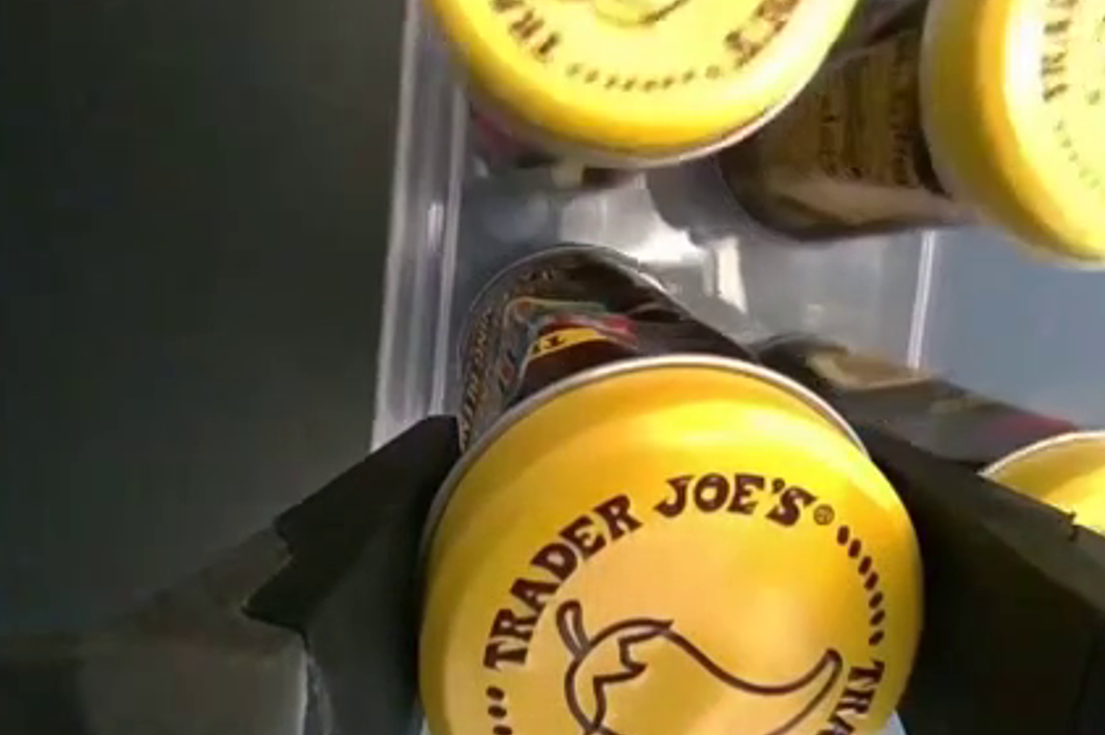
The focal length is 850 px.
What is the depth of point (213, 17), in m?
0.196
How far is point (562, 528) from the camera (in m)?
0.075
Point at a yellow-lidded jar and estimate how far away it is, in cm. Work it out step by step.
Position in the image: (665, 597)
Edges: (429, 565), (917, 565)
Span in the image = 917 - 429 = 488 px
Actual span ≈ 4.6 cm
Depth = focal length × actual span / span in the image = 850 × 4.6 / 488 = 8.0 cm
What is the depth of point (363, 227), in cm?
20.4
